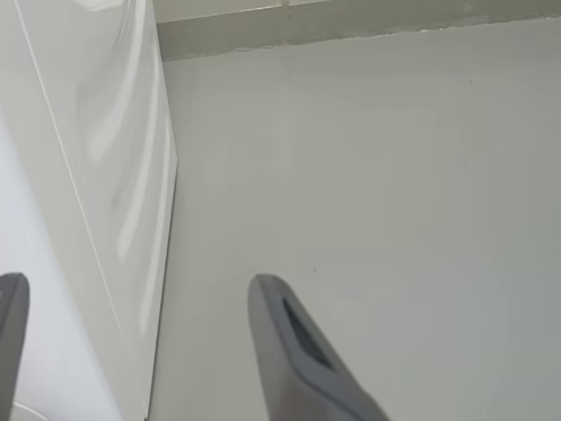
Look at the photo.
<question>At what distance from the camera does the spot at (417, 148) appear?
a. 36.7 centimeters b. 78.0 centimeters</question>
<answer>b. 78.0 centimeters</answer>
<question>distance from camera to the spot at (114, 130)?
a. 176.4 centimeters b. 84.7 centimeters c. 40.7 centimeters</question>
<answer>c. 40.7 centimeters</answer>
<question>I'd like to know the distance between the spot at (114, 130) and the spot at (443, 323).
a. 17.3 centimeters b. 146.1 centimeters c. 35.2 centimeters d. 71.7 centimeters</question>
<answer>c. 35.2 centimeters</answer>
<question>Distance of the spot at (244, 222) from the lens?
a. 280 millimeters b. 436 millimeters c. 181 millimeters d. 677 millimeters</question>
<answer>d. 677 millimeters</answer>
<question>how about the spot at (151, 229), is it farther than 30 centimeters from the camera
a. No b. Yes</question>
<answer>b. Yes</answer>
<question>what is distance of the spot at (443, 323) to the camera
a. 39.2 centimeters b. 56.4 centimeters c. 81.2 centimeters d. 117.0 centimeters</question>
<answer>b. 56.4 centimeters</answer>
